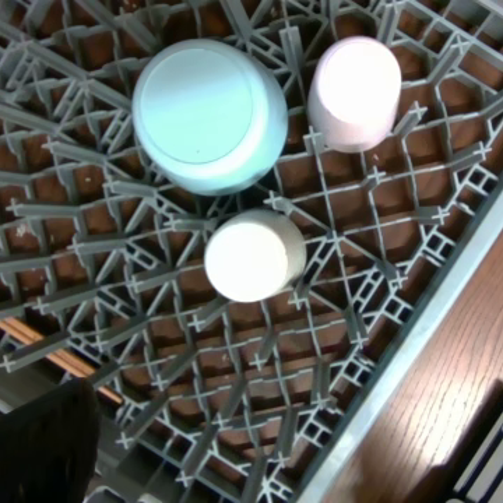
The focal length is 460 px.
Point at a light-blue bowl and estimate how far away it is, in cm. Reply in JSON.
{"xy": [208, 97], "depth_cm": 31.8}
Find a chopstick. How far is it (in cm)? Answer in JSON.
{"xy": [21, 333], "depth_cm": 41.3}
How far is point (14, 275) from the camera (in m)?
0.42
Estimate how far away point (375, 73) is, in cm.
30.2
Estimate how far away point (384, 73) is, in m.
0.30
